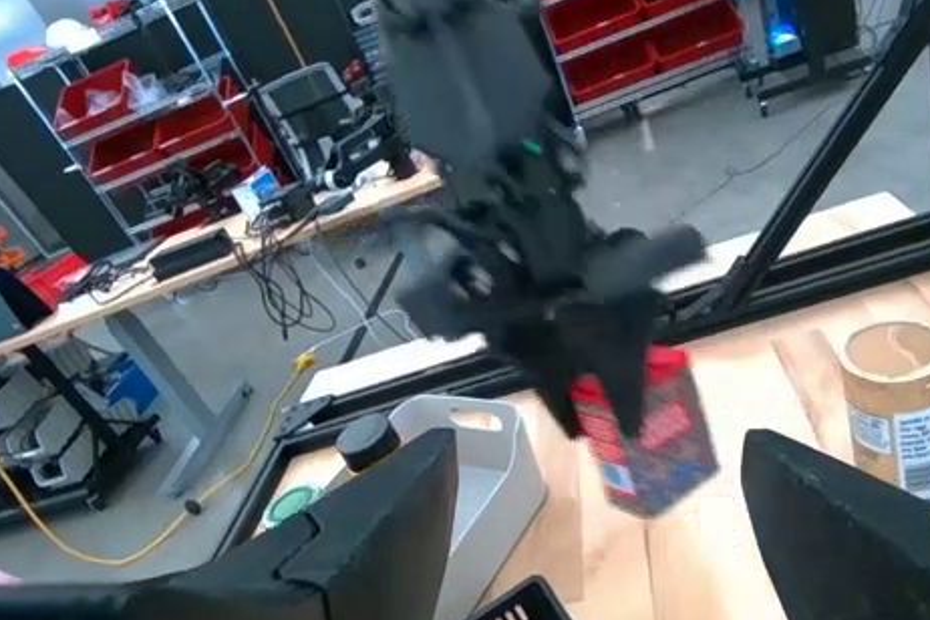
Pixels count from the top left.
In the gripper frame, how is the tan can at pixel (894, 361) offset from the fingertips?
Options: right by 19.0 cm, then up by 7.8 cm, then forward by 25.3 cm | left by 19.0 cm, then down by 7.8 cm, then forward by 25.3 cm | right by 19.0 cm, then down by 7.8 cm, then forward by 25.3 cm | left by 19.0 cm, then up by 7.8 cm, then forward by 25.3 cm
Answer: right by 19.0 cm, then down by 7.8 cm, then forward by 25.3 cm
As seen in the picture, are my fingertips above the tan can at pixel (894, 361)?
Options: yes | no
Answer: no
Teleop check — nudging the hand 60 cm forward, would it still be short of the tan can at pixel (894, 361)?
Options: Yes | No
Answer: No
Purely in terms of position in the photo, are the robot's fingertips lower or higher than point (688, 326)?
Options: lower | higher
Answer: lower
